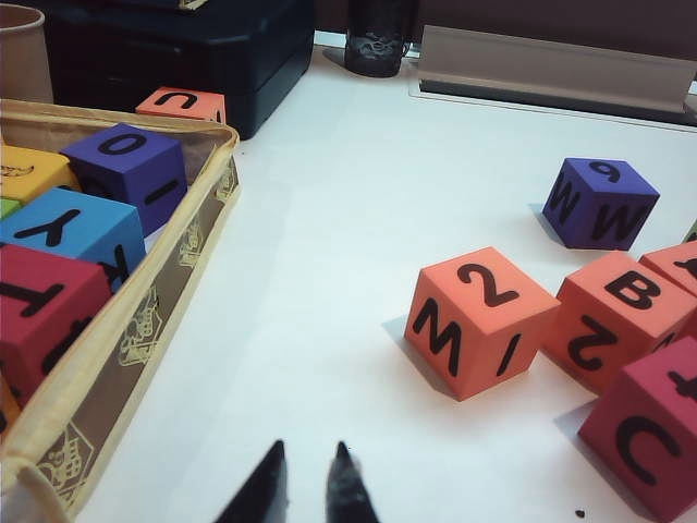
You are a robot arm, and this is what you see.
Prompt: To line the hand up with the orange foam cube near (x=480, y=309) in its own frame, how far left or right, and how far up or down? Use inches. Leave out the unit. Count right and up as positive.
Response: 2.6, -2.1

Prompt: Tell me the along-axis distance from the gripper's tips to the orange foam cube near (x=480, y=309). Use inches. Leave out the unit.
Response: 5.1

